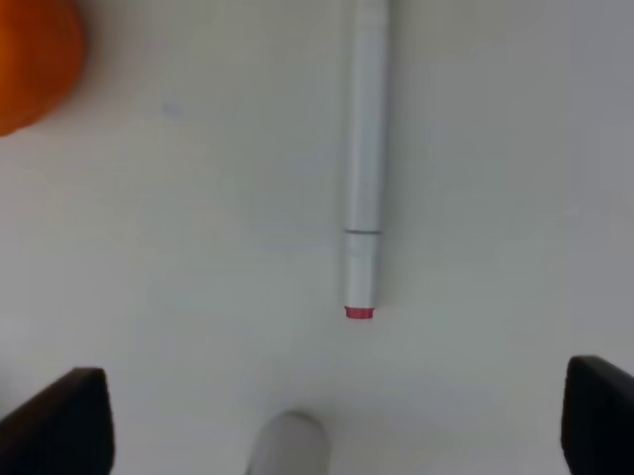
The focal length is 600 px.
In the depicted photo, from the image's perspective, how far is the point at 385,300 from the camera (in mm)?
269

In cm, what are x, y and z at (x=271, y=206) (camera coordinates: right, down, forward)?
(-2.1, -1.4, 26.3)

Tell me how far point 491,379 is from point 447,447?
0.127ft

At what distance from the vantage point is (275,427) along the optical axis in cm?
27.7

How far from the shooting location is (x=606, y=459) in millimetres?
103

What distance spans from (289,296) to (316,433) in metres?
0.064

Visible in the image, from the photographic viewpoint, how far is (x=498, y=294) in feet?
0.884

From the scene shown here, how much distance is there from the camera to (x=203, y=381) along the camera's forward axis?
0.275m

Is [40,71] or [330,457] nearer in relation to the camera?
[40,71]

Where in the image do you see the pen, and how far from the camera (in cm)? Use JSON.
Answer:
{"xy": [366, 159], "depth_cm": 25.0}

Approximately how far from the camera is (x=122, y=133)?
0.259 meters

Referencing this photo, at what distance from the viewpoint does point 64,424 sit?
10.0 cm

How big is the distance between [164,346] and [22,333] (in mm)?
62

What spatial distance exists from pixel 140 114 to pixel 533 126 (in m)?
0.167

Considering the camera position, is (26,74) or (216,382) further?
(216,382)

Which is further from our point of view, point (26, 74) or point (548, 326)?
point (548, 326)

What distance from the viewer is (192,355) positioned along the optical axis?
27.3 centimetres

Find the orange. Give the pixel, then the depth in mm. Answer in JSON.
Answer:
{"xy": [30, 59], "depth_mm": 207}

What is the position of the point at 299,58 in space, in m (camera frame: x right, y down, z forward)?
(-0.009, -0.076, 0.255)
